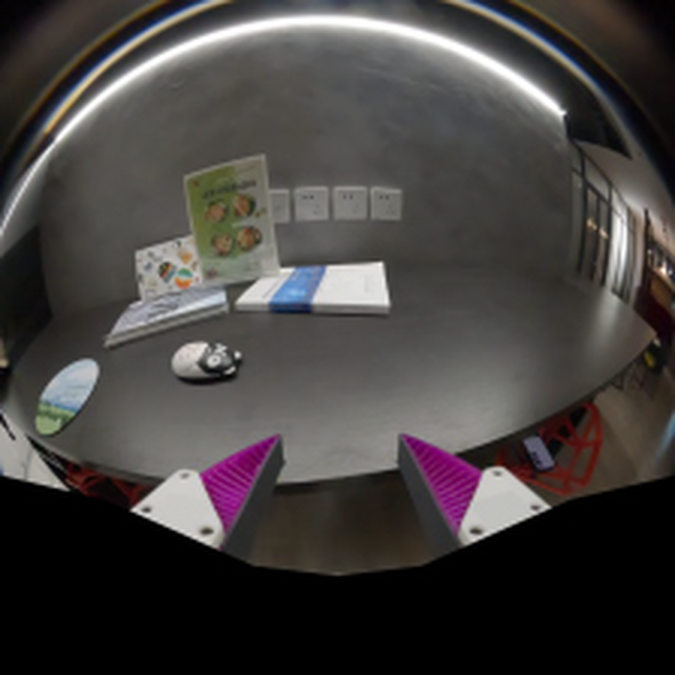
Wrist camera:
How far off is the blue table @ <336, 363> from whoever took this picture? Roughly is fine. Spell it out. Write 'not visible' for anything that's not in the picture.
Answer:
not visible
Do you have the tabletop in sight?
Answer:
Yes.
